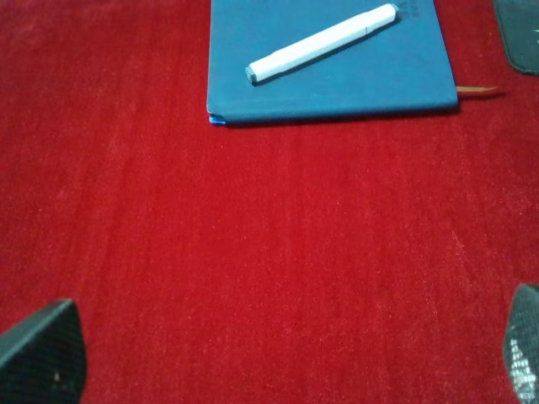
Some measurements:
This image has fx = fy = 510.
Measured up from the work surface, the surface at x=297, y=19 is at 0.6 inches.
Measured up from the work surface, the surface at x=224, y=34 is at 0.7 inches.
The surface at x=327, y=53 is 0.7 inches above the work surface.
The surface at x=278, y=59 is 1.1 inches above the work surface.
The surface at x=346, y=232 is 0.0 inches above the work surface.
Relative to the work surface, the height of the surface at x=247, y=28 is 0.6 inches.
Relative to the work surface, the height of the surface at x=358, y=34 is 0.9 inches.
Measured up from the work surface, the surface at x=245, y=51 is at 0.6 inches.
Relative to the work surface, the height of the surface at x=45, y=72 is 0.0 inches.
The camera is 13.6 inches above the work surface.
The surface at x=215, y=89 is 0.6 inches above the work surface.
